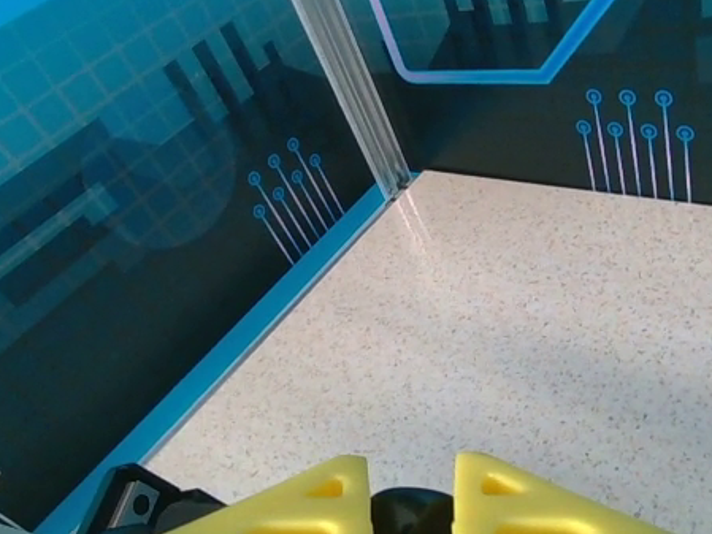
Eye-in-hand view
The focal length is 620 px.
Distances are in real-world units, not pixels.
What distance is there between the point at (308,260) and the point at (257,509)? Answer: about 0.794 metres
Do you think the point at (257,509) or the point at (211,141) is closer to the camera? Answer: the point at (257,509)
I'd like to know the distance between the point at (129,76) and the point at (160,403). Answer: about 0.378 metres
Tell me how far into the scene the point at (129,76) sits, measured from the camera. Answer: about 0.667 metres
Estimate depth: the point at (493,335). Answer: about 0.617 metres
How far would I have to move to get from the point at (211,141) to the point at (493,335) in a straight line? Answer: about 0.399 metres
So how far away from us is the point at (135,179) in this picture? Answer: about 0.695 metres
